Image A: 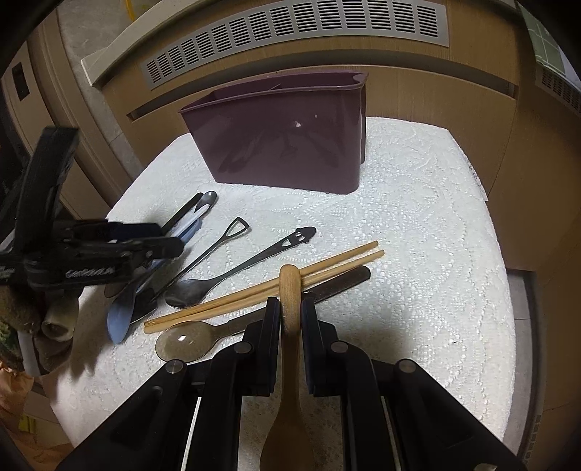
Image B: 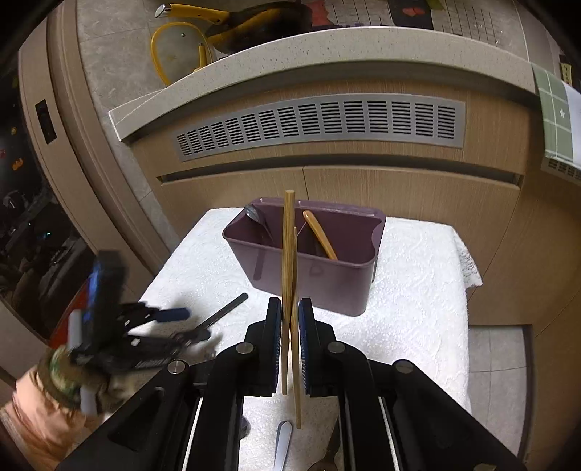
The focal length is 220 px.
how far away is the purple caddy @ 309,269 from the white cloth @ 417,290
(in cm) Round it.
17 cm.

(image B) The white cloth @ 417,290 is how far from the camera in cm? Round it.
27 cm.

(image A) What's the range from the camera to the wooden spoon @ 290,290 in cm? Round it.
13 cm.

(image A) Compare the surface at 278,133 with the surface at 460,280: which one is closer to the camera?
The surface at 460,280.

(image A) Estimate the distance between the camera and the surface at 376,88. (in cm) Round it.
28 cm.

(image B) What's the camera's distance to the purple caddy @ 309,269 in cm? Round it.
24 cm.

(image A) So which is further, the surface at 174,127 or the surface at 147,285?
The surface at 174,127.

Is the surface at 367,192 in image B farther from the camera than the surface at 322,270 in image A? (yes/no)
Yes.

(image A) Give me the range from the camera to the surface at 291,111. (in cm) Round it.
15 cm.

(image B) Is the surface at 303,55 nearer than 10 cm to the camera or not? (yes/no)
No.

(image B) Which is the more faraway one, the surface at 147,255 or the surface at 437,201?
The surface at 147,255.

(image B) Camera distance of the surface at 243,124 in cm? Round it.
37 cm.

